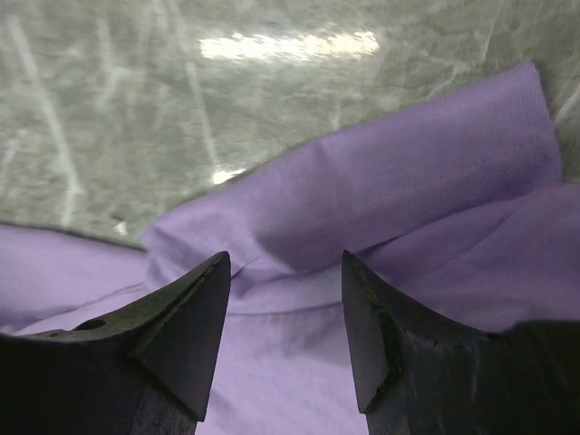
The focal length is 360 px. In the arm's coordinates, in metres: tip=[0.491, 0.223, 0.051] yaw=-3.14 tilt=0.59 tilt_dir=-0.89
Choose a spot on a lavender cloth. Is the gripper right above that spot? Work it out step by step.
Lavender cloth: pixel (446, 192)
Spot straight below the gripper: (302, 239)
Gap right in the image ≈ 0.057 m
Gap up in the image ≈ 0.030 m
Image right, in the arm's axes = (cos(yaw), sin(yaw)) = (cos(-3.14), sin(-3.14)) = (-1.000, -0.002)
Image up, in the arm's axes = (-sin(yaw), cos(yaw)) = (0.002, -1.000)
Move = gap right × image right + gap up × image up = 0.057 × (-1.000, -0.002) + 0.030 × (0.002, -1.000) = (-0.057, -0.030) m
Target = tip + move = (0.491, 0.223) + (-0.057, -0.030) = (0.434, 0.193) m
Distance to move = √((-0.057)² + (-0.030)²) = 0.064 m
Lined up (within 0.02 m)? 0.064 ≥ 0.02, so no
